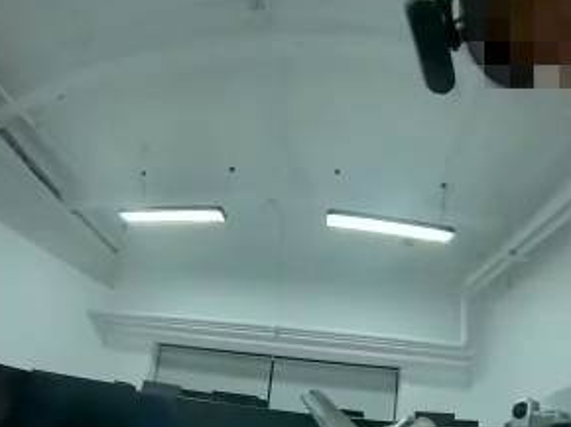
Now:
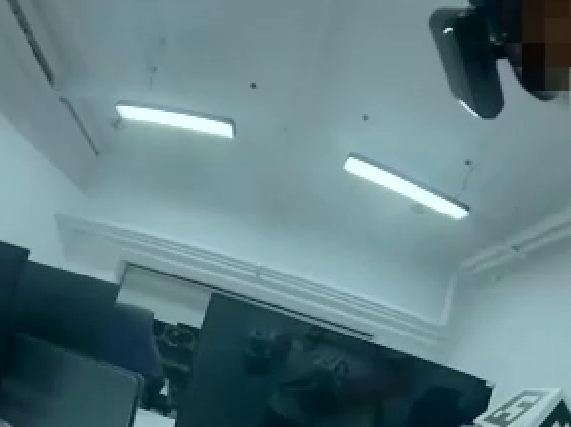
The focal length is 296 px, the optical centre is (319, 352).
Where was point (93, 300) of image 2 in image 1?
[116, 395]
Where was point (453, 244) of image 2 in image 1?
[451, 266]
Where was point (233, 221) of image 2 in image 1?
[244, 290]
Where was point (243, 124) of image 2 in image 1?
[230, 207]
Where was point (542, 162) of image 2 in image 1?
[512, 163]
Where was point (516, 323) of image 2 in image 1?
[532, 327]
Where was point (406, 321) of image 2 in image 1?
[425, 349]
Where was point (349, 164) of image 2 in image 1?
[330, 219]
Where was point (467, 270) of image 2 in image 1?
[473, 285]
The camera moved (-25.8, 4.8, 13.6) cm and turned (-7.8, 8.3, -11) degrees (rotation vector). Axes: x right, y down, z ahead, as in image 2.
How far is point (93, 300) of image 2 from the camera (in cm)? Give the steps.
Same point in image 1: (116, 395)
Lens distortion: too large to triangulate
Depth by eye ≈ 76.5 cm
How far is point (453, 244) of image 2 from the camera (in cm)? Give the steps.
Same point in image 1: (451, 266)
Lens distortion: too large to triangulate
Depth by eye ≈ 372.4 cm
